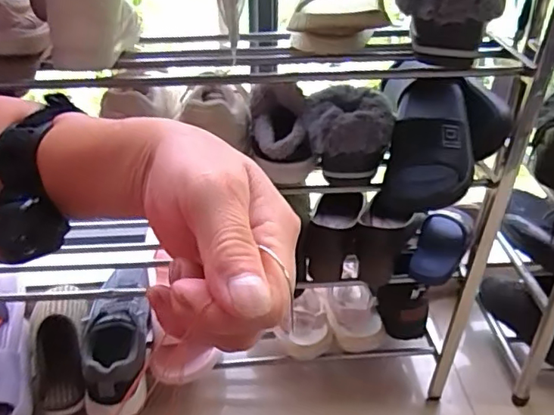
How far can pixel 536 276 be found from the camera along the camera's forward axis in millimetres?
819

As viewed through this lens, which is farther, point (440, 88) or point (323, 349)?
point (323, 349)

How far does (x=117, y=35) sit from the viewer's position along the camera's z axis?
0.650 metres

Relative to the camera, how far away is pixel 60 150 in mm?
314

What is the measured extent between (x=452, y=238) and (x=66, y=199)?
0.632 metres

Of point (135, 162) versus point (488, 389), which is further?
point (488, 389)

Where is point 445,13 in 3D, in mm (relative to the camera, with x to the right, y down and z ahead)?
(180, -208, 586)

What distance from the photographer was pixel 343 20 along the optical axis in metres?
0.568

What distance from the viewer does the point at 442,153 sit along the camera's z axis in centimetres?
64.0

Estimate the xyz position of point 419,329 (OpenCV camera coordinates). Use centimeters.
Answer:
(22.6, 19.3, 87.6)

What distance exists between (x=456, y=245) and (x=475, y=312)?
35.1cm

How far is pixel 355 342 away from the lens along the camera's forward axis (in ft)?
2.813

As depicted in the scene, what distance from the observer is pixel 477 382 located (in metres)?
0.918

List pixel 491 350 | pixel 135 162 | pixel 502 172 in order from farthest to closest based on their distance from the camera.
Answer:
pixel 491 350 > pixel 502 172 > pixel 135 162

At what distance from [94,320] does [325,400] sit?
1.259 feet

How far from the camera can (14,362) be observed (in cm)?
80.5

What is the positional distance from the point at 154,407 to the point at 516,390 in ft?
1.861

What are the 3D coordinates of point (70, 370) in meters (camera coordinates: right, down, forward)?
(-0.305, 0.241, 0.817)

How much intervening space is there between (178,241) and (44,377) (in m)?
0.689

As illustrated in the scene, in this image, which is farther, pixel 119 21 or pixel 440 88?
pixel 440 88

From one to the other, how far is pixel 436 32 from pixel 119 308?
57.9cm

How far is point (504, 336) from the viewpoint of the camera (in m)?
0.944

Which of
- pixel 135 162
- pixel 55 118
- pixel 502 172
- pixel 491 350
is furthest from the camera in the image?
pixel 491 350
